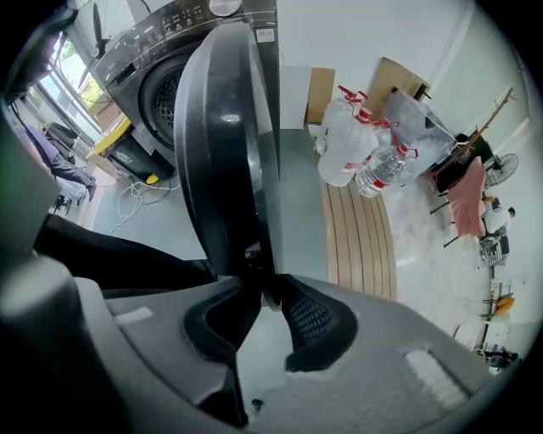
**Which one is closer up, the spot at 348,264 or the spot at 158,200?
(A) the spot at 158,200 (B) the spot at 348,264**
B

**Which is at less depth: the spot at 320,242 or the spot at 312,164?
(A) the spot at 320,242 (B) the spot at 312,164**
A

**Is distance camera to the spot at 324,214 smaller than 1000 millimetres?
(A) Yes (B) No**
A

